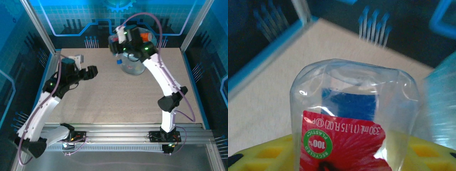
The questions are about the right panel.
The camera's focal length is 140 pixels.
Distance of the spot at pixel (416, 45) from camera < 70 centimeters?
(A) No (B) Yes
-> B
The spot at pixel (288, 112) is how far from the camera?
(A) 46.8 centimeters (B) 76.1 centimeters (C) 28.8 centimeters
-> A
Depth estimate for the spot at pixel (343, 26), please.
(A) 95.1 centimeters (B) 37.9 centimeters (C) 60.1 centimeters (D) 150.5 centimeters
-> C
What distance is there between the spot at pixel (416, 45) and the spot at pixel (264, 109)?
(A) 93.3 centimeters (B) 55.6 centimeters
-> B
